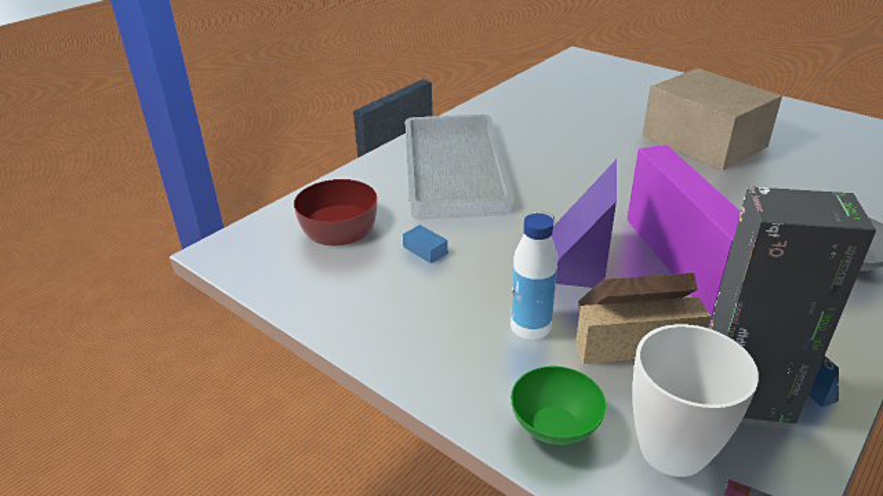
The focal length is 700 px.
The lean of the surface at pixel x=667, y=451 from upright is 12 degrees.
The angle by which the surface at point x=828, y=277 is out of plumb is 0 degrees.
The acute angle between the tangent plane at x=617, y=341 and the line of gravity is 0 degrees.
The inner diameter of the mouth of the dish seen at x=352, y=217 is 0.11 m.
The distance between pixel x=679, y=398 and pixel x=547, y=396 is 0.17 m.
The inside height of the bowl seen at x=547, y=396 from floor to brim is 0.03 m.
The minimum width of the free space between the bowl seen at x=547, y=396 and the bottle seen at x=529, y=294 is 0.08 m.
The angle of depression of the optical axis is 35 degrees.
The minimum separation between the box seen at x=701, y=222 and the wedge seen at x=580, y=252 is 0.05 m.
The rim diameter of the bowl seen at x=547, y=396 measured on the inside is 0.09 m.
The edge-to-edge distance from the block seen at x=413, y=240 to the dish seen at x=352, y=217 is 0.05 m.
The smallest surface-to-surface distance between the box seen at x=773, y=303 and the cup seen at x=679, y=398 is 0.01 m.
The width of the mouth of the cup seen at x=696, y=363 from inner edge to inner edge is 0.09 m.
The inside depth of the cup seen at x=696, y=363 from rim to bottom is 0.11 m.
